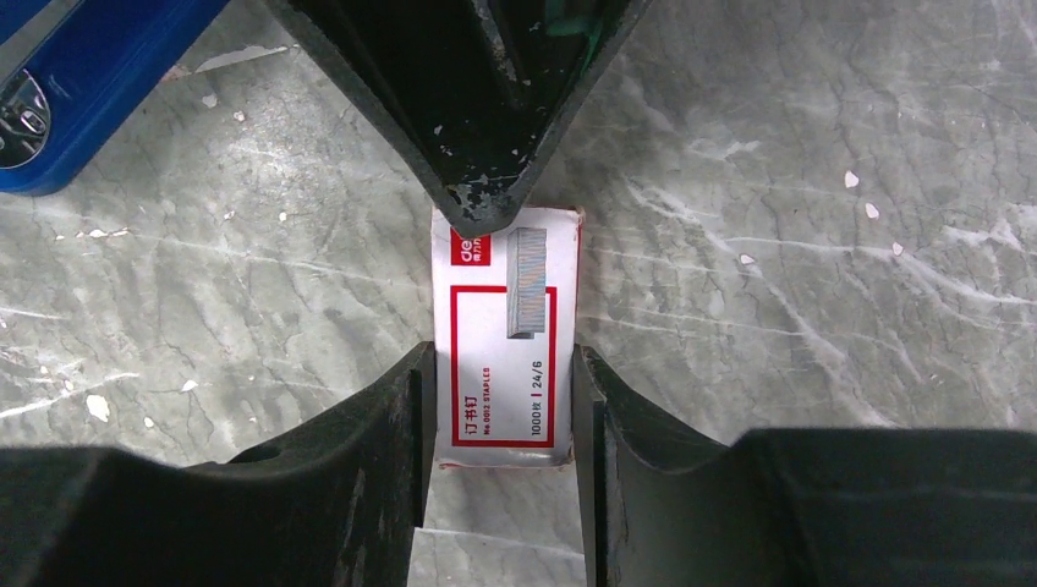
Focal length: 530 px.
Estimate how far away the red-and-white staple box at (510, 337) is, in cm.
13.3
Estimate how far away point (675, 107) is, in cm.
14.3
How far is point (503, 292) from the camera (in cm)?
13.3
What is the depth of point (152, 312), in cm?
15.1
